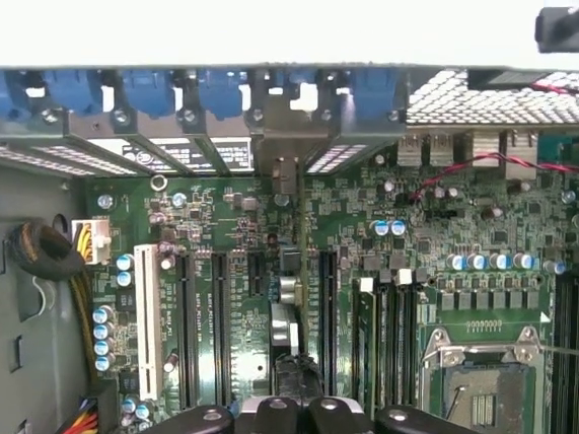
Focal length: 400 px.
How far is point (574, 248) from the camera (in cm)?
23.7
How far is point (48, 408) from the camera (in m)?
0.19
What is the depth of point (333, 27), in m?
0.08
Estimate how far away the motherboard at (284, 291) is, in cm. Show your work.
True size ≈ 27.4 cm
Edge pixels: (93, 282), (554, 304)
Size in pixels = sqrt((554 - 93)^2 + (304 - 282)^2) = 462 px
Distance = focal length * true size / size in pixels = 400 * 27.4 / 462 = 23.7 cm
